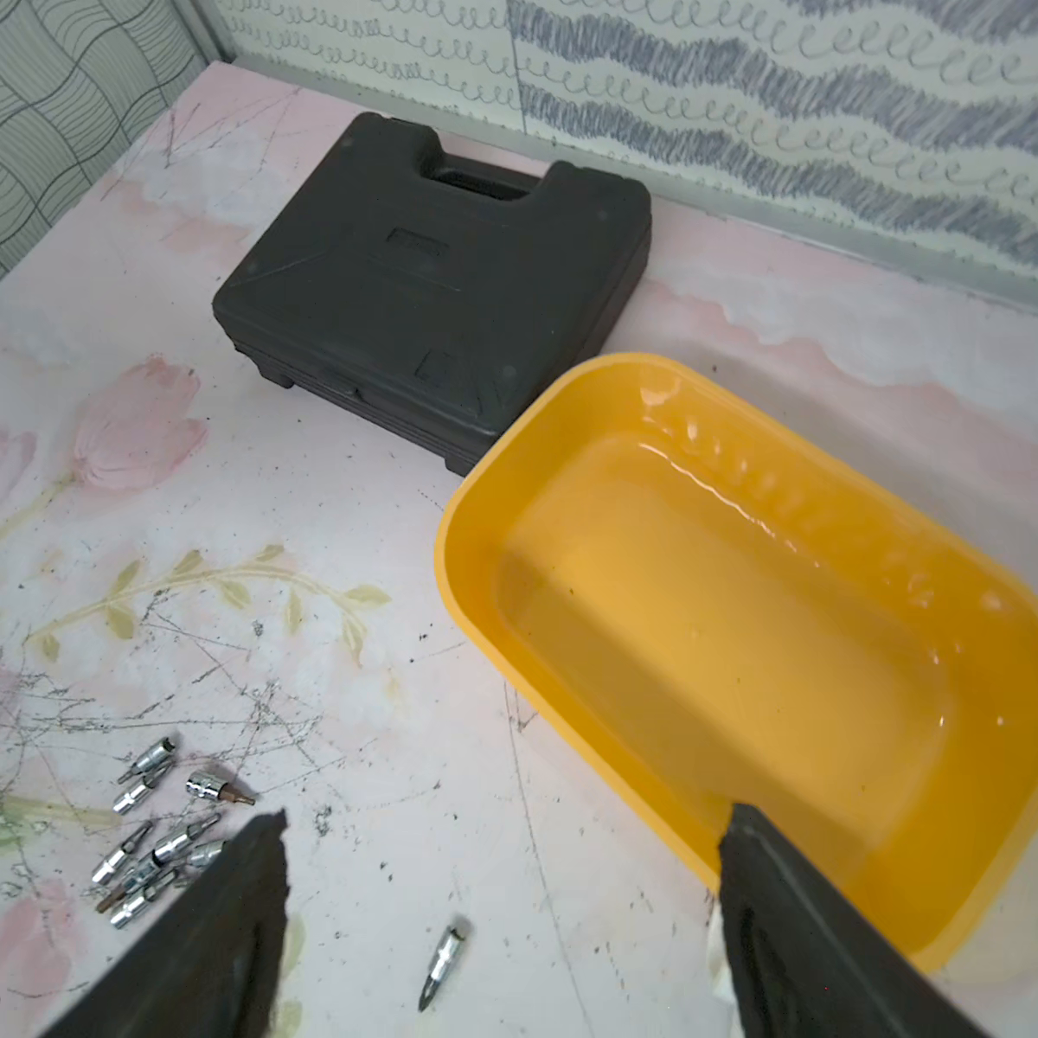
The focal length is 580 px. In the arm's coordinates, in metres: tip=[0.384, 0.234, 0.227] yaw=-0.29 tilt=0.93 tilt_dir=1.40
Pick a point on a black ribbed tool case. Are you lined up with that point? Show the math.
Black ribbed tool case: at (438, 275)
Going straight down, the gripper lands at: (567, 822)
Gap right in the image ≈ -0.060 m
Gap up in the image ≈ 0.268 m
Image right, in the arm's axes = (cos(yaw), sin(yaw)) = (cos(-0.29), sin(-0.29)) = (0.958, -0.286)
Image up, in the arm's axes = (-sin(yaw), cos(yaw)) = (0.286, 0.958)
Move = gap right × image right + gap up × image up = -0.060 × (0.958, -0.286) + 0.268 × (0.286, 0.958) = (0.019, 0.274) m
Target = tip + move = (0.384, 0.234) + (0.019, 0.274) = (0.403, 0.508) m
Distance to move = √(0.019² + 0.274²) = 0.275 m
Lined up (within 0.02 m)? 0.275 ≥ 0.02, so no
